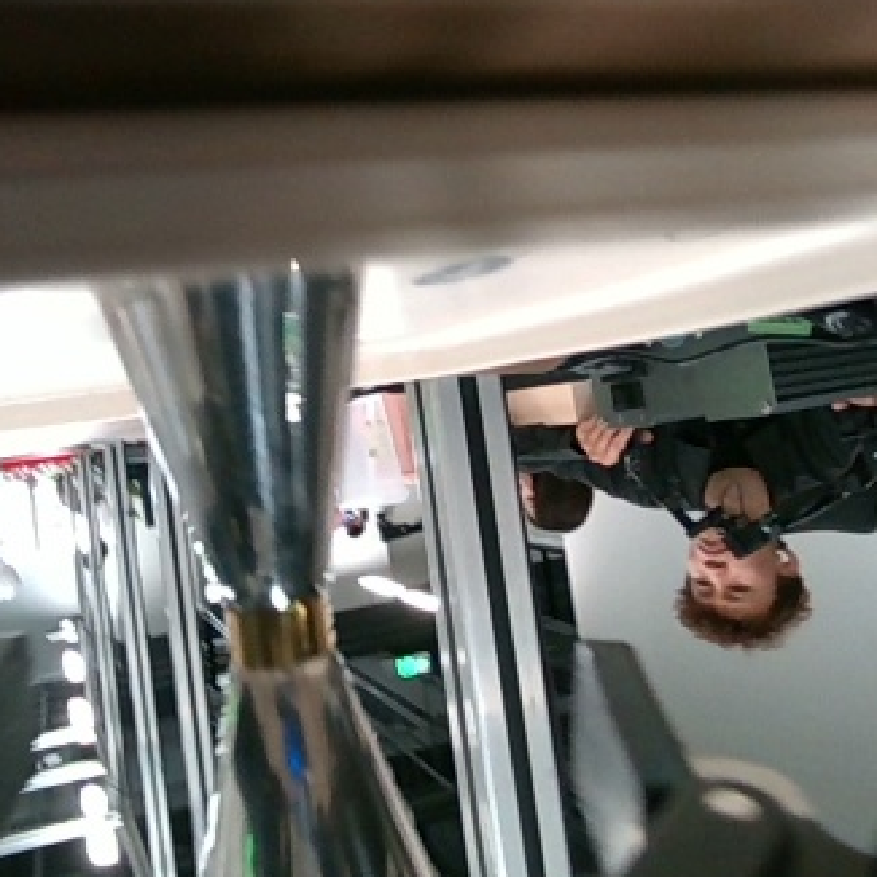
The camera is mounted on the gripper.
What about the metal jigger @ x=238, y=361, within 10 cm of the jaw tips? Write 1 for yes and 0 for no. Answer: 1
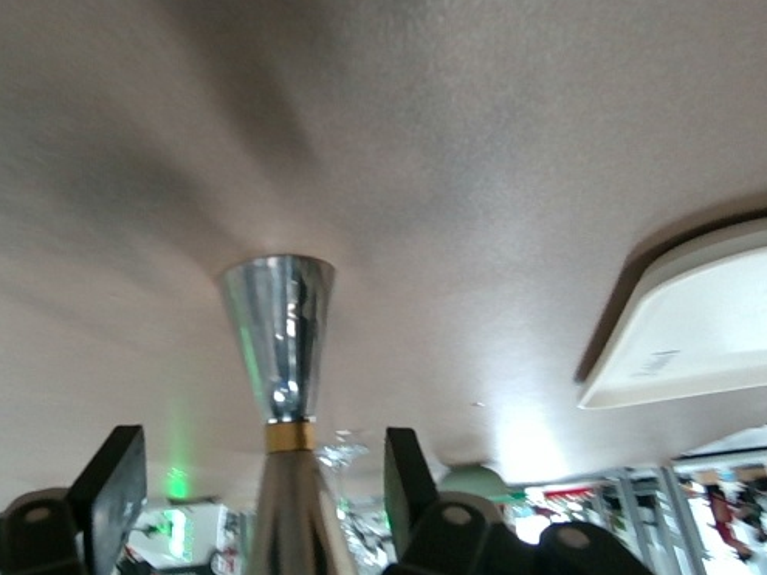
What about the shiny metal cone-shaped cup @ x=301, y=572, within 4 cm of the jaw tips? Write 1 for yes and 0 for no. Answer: 1
